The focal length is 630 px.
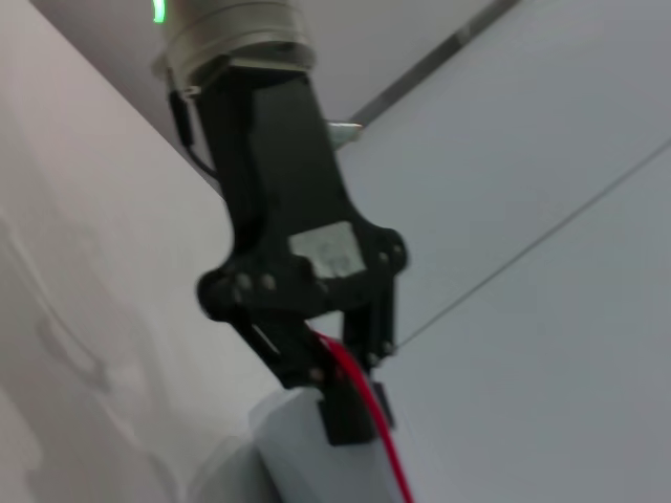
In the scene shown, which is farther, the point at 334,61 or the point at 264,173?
the point at 334,61

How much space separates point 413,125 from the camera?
1.080m

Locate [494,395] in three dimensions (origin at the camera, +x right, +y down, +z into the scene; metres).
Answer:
(0.154, 0.145, 0.648)

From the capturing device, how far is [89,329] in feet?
1.451

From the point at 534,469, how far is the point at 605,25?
0.717 metres

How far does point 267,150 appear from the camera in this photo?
30.7 centimetres

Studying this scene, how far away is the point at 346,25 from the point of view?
1066 mm

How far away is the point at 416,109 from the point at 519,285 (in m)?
0.483

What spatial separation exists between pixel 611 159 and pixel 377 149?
1.349 feet

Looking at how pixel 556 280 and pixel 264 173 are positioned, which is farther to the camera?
pixel 556 280

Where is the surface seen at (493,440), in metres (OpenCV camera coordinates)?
(0.145, 0.181, 0.614)

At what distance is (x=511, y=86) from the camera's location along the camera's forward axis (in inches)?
39.55

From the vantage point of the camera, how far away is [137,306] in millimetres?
513

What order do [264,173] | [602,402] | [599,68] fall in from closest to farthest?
[264,173] < [602,402] < [599,68]

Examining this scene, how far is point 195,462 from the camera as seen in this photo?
0.444 metres

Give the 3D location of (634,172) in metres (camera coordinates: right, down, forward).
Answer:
(0.343, -0.095, 0.753)

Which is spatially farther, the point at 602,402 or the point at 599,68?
the point at 599,68

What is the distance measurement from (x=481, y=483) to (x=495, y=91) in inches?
25.50

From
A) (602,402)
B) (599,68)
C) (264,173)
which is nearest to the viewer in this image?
(264,173)

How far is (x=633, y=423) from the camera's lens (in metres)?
0.558

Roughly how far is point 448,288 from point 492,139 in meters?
0.276

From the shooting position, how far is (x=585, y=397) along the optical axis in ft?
1.959

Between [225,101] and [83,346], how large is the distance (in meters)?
0.213
